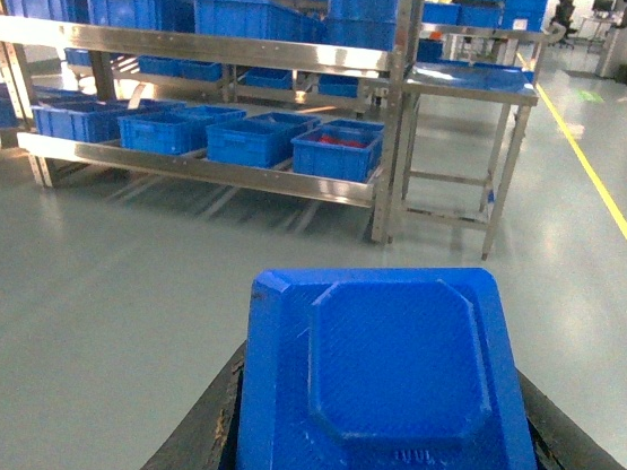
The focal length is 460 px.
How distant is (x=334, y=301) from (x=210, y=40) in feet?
6.729

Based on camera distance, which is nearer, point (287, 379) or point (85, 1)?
point (287, 379)

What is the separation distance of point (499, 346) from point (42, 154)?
282.5 centimetres

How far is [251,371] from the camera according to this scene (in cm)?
7.3

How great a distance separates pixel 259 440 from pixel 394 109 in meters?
1.960

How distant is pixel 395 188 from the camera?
84.59 inches

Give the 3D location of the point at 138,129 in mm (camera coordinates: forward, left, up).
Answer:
(2231, 831, 501)

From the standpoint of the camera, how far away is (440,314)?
7.2cm

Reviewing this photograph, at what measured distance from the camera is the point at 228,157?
2.197 meters

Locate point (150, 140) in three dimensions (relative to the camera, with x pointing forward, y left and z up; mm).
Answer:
(2239, 776, 450)

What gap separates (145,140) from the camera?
2.245 metres

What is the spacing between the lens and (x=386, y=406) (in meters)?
0.064

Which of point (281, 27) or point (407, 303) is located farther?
point (281, 27)

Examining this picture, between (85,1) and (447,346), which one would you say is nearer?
(447,346)

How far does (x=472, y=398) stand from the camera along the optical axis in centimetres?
6.4

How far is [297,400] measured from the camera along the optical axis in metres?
0.067

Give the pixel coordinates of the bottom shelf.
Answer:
(209, 172)

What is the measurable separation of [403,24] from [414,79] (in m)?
0.282
